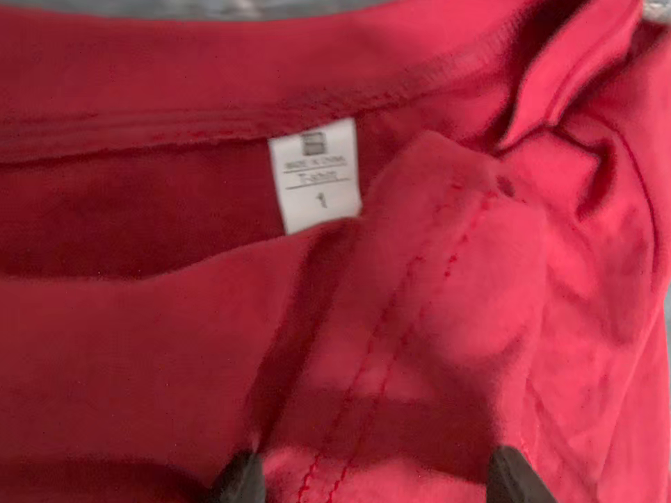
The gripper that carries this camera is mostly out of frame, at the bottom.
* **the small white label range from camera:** 10.0 cm
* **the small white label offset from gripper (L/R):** 1.2 cm to the left
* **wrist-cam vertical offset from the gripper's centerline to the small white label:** 5.3 cm up
